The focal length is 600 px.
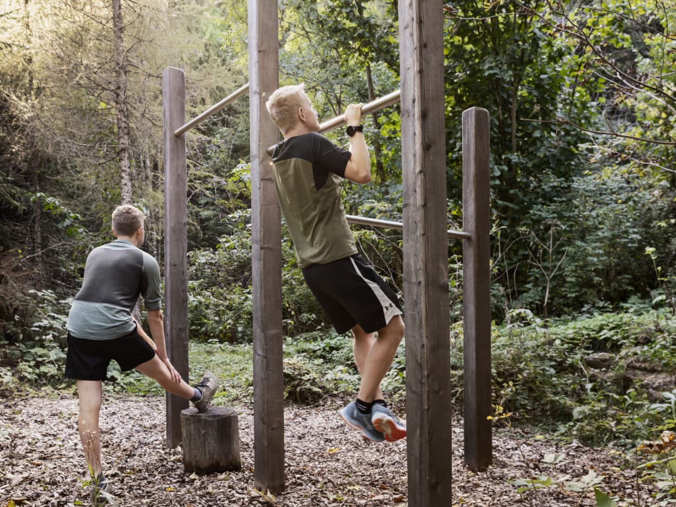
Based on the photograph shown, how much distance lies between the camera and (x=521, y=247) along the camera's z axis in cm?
934

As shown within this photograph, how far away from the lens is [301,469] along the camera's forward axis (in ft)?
12.5

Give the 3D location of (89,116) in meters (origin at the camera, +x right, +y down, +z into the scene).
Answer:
(-4.47, -2.47, 10.72)

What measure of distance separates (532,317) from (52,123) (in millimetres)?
8776

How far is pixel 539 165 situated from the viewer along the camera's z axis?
31.5 ft

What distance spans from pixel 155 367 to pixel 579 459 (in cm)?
301

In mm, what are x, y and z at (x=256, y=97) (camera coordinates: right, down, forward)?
(-431, -827, 3175)

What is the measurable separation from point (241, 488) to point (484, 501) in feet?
4.44

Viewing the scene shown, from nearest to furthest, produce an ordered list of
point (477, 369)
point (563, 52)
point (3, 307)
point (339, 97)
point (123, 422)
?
point (477, 369), point (123, 422), point (3, 307), point (563, 52), point (339, 97)

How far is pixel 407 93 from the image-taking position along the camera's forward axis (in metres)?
2.24

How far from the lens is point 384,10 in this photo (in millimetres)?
14042

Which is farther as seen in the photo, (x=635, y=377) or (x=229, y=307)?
(x=229, y=307)

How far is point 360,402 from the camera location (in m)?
2.63

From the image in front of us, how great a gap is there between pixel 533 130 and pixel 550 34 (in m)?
1.43

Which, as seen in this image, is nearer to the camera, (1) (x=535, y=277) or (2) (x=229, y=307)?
(1) (x=535, y=277)

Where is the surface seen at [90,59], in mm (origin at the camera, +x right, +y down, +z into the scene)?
(-4130, -3241, 9921)

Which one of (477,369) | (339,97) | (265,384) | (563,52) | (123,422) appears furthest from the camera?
(339,97)

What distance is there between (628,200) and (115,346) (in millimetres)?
8702

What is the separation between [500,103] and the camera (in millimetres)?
9604

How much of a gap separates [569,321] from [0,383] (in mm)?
7020

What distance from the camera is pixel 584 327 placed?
6908 millimetres

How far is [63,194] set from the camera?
1222 centimetres

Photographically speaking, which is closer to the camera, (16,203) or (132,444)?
(132,444)
